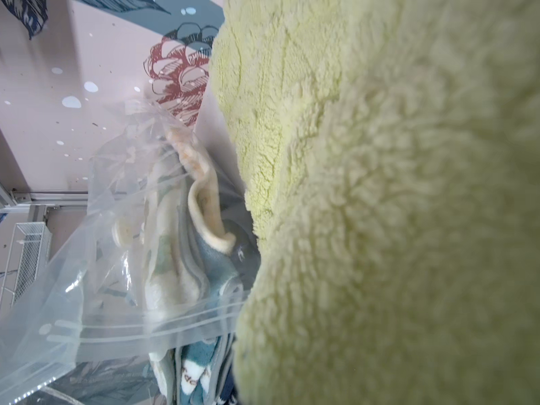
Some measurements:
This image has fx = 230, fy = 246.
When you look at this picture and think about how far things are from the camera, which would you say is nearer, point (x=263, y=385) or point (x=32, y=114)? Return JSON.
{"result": "point (x=263, y=385)"}
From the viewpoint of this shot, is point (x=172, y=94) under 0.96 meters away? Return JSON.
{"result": true}
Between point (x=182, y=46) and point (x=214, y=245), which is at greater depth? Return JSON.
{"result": "point (x=182, y=46)"}
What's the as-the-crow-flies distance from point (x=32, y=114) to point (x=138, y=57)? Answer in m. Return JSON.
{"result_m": 0.271}
